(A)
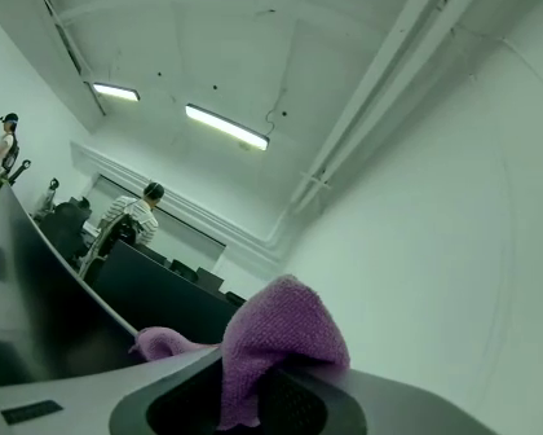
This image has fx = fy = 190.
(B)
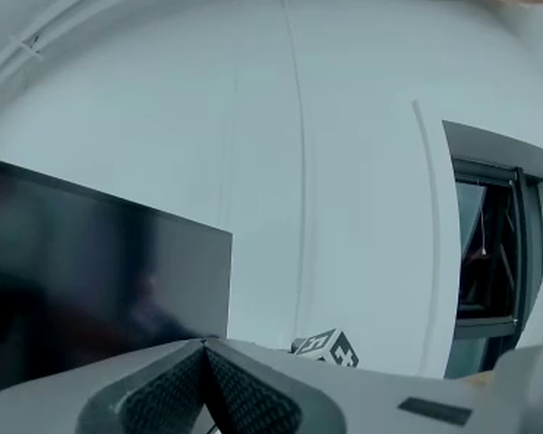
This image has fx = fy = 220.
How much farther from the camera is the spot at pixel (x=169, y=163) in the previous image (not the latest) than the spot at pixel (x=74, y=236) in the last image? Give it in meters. 3.53 m
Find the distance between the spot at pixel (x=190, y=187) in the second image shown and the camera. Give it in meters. ~0.93 m
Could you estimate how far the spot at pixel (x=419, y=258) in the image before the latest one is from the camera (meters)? ~0.75 m
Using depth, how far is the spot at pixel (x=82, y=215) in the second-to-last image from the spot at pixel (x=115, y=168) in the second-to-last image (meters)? ~3.05 m
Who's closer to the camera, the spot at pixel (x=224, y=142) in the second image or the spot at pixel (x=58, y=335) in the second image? the spot at pixel (x=58, y=335) in the second image
